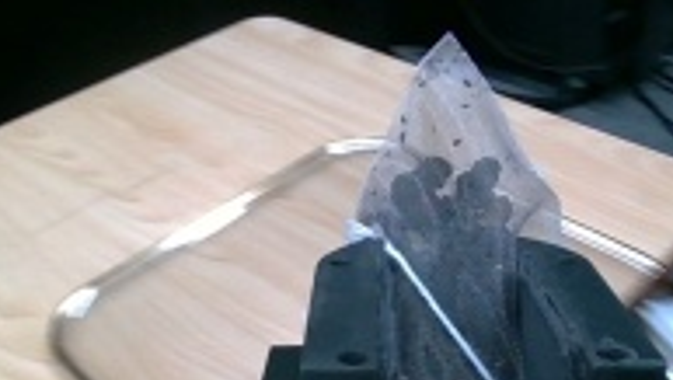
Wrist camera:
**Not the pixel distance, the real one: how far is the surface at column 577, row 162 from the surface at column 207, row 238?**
9.2 in.

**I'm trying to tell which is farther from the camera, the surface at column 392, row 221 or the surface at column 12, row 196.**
The surface at column 12, row 196.

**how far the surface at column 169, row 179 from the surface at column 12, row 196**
4.1 in.

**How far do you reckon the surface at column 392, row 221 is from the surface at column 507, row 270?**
0.6 in.

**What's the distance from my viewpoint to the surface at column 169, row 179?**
20.1 in.

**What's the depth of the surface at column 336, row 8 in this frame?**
66.8 in.

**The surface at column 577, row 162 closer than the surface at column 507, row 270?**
No.

